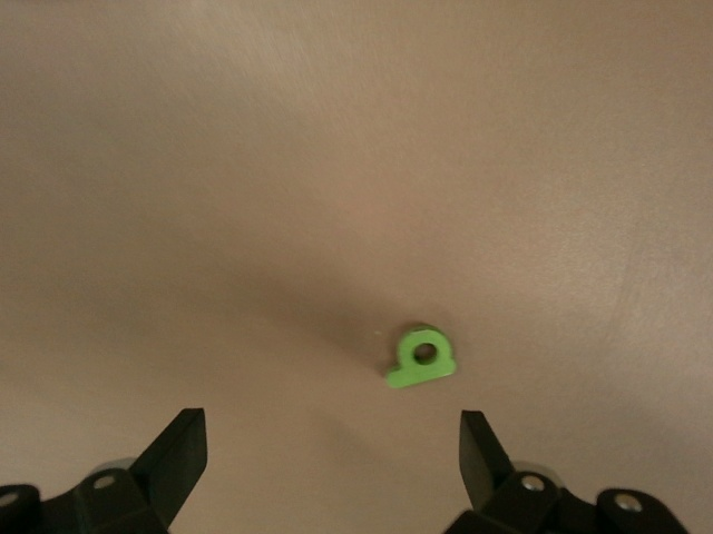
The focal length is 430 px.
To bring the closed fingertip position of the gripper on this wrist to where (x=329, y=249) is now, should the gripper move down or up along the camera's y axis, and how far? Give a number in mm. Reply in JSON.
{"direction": "up", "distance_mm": 72}

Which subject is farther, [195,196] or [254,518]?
[254,518]

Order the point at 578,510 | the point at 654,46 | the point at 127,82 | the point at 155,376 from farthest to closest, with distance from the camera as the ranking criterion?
the point at 155,376
the point at 127,82
the point at 654,46
the point at 578,510

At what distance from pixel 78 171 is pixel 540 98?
21.3 cm

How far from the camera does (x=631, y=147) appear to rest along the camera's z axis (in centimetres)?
18.1

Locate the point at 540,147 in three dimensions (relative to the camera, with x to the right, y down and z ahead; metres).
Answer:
(0.077, -0.053, 0.184)

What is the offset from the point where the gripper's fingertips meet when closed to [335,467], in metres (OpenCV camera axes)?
(-0.002, 0.037, 0.053)

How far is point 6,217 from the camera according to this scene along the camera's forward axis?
0.211m

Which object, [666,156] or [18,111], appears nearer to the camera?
[666,156]

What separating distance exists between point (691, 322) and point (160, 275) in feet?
0.806

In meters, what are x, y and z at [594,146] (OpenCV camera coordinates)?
(0.100, -0.053, 0.182)

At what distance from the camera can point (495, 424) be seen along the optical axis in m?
0.206

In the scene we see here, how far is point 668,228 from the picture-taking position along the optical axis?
18.5 cm

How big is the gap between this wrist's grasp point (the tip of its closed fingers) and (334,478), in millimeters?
69

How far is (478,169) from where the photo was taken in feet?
0.615

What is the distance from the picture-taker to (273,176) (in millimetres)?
195

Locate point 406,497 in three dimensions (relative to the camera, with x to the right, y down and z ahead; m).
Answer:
(0.023, 0.114, 0.217)

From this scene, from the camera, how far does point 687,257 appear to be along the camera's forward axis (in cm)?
18.6

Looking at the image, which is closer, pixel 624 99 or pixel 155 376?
pixel 624 99

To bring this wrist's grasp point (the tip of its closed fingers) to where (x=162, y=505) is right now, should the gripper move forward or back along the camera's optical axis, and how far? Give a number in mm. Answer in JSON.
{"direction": "back", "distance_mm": 47}

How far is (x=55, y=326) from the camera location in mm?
219

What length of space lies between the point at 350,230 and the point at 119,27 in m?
0.137

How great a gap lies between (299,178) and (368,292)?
0.198ft

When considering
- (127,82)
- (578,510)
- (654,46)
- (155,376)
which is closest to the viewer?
(578,510)

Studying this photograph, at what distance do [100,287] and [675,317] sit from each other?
27.0 centimetres

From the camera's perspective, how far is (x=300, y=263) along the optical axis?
201 mm

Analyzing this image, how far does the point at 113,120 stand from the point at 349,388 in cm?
16.7
